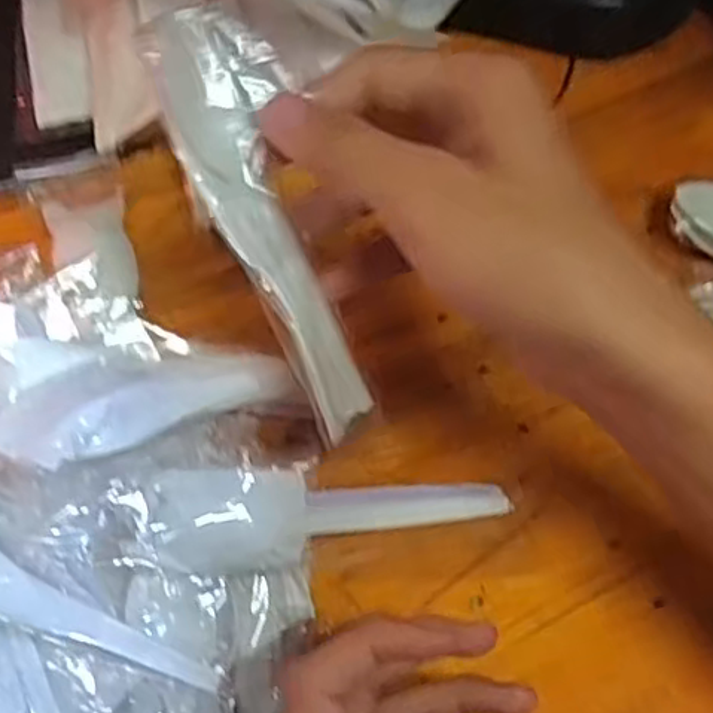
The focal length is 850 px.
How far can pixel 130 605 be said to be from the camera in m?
0.286

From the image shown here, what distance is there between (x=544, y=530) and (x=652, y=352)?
12.7cm

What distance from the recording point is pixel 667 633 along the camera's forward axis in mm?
332

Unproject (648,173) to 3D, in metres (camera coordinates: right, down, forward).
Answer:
(0.146, -0.089, 0.463)

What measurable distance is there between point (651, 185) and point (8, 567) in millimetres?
360

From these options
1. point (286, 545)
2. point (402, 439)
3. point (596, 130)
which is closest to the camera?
point (286, 545)

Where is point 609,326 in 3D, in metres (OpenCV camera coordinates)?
(0.071, -0.007, 0.251)

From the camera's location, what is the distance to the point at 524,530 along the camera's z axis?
13.85 inches

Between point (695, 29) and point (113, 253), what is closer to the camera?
point (113, 253)

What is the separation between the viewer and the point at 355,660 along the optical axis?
9.65 inches

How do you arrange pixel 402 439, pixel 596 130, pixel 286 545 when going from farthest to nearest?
pixel 596 130 > pixel 402 439 > pixel 286 545

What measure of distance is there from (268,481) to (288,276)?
2.93 inches

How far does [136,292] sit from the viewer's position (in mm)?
389

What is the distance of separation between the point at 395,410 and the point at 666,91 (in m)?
0.242

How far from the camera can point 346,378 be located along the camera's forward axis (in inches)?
13.20

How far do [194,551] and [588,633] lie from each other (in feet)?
0.522

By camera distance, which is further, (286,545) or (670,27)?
(670,27)

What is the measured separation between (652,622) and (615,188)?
22.5cm

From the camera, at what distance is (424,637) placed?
25.1 centimetres

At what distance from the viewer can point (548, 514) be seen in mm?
359

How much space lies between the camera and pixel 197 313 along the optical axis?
0.405m

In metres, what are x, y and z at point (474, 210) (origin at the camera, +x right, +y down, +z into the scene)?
(0.033, -0.040, 0.257)
